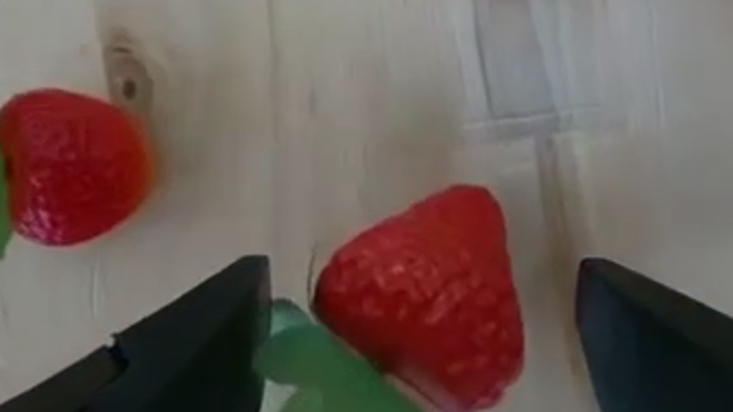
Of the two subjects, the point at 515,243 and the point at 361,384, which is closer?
the point at 361,384

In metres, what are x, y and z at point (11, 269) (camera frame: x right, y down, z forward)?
(-0.065, 0.011, 0.129)

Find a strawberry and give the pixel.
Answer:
[419,284]

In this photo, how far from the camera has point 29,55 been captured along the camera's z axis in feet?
0.41

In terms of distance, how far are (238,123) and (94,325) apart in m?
0.04

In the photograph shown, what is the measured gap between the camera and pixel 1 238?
11.3cm

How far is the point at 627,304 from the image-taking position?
0.09 metres

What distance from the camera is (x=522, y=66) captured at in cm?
12.1

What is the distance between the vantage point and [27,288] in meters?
0.13

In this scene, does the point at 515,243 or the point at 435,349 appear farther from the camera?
the point at 515,243

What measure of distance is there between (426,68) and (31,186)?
2.64 inches

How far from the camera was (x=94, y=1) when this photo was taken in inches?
4.86

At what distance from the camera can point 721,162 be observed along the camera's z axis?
121 mm

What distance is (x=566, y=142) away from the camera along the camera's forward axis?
0.401 feet

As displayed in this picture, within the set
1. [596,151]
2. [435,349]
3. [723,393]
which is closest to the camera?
[723,393]

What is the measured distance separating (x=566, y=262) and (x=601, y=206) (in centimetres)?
1.2

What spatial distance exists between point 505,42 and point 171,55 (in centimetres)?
5.9

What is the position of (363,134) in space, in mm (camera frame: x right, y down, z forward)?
(-1, -13, 124)
